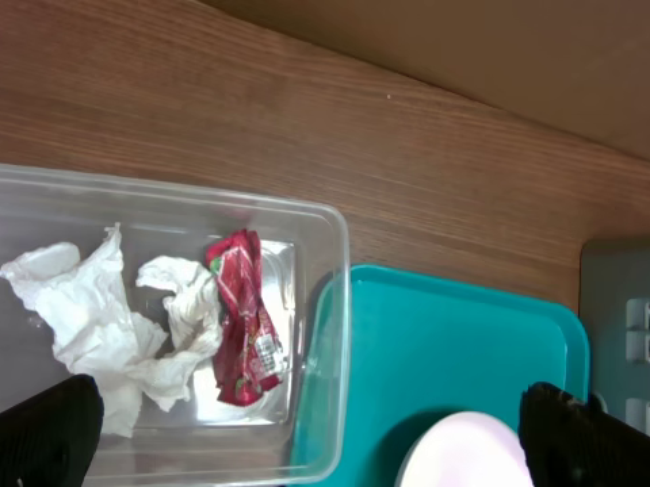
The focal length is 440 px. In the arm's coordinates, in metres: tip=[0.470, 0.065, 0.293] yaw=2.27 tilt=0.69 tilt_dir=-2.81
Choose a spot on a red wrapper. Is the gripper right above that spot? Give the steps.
Red wrapper: pixel (249, 357)
Where the gripper would land: (217, 343)
Gap right in the image ≈ 0.026 m
Gap up in the image ≈ -0.010 m
Image right, in the arm's axes = (cos(yaw), sin(yaw)) = (cos(2.27), sin(2.27)) = (-0.644, 0.765)
Image up, in the arm's axes = (-sin(yaw), cos(yaw)) = (-0.765, -0.644)
Move = gap right × image right + gap up × image up = 0.026 × (-0.644, 0.765) + (-0.010) × (-0.765, -0.644) = (-0.009, 0.026) m
New position = tip + move = (0.470, 0.065) + (-0.009, 0.026) = (0.461, 0.091) m
Distance to move = √((-0.009)² + 0.026²) = 0.028 m
Lined up (within 0.02 m)? 0.028 ≥ 0.02, so no
